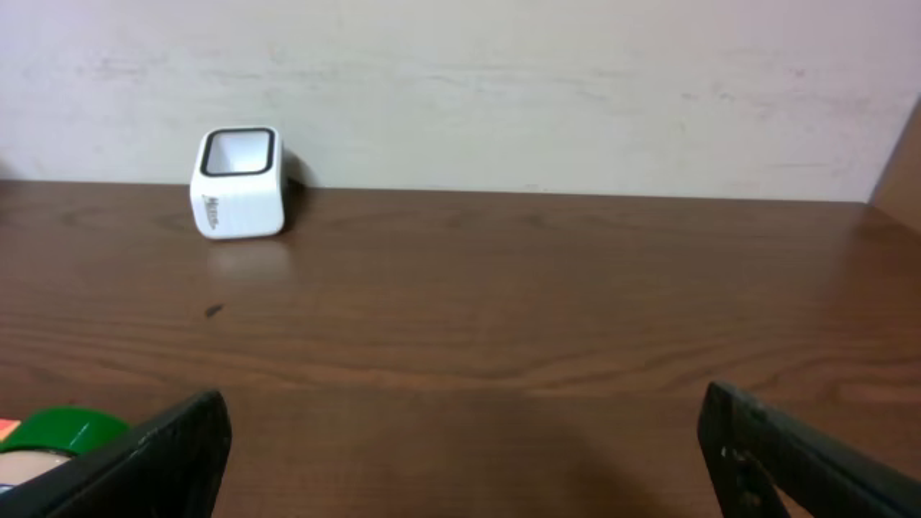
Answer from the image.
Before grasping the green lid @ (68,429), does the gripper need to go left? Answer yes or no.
yes

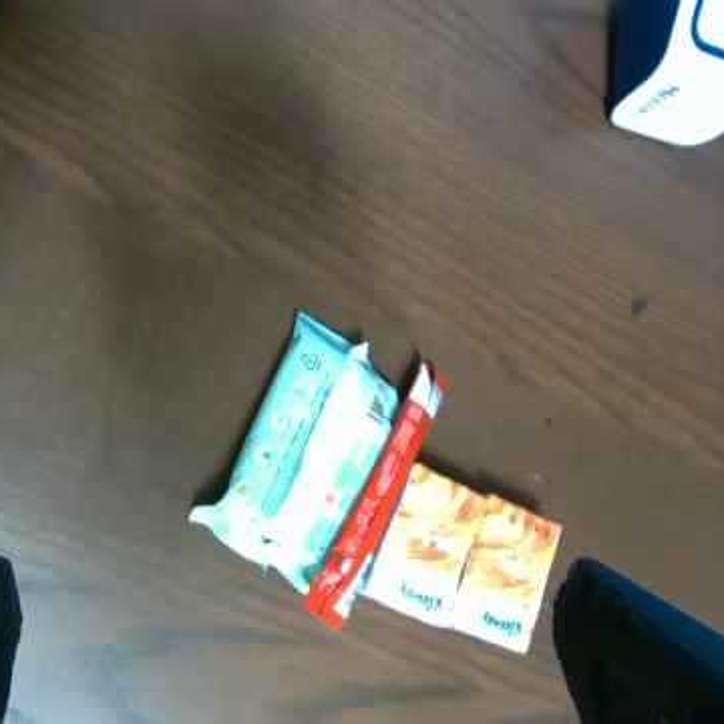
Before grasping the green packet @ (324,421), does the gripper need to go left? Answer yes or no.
no

